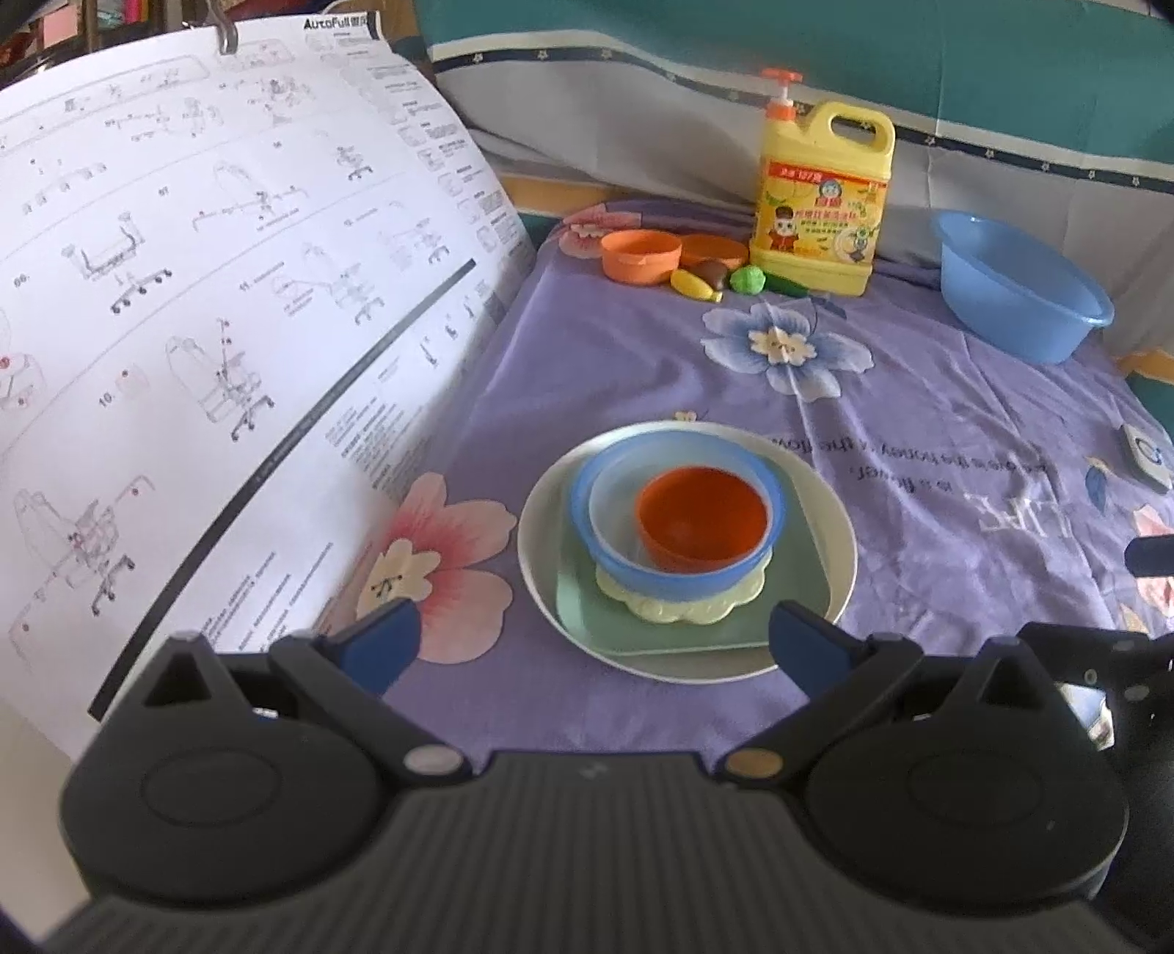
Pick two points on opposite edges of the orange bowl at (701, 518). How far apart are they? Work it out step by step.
Physical span ≈ 6.5 cm
Edges: (637, 525), (766, 512)
Span in pixels = √((766 - 637)² + (525 - 512)²) = 130 px
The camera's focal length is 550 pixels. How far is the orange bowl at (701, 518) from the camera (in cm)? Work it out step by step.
Depth = focal length × physical span / span in pixels = 550 × 6.5 / 130 = 27.5 cm
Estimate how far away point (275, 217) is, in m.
0.354
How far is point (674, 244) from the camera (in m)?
0.583
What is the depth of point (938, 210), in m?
0.588
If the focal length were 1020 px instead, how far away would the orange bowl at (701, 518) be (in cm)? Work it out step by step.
Depth = focal length × physical span / span in pixels = 1020 × 6.5 / 130 = 51.0 cm
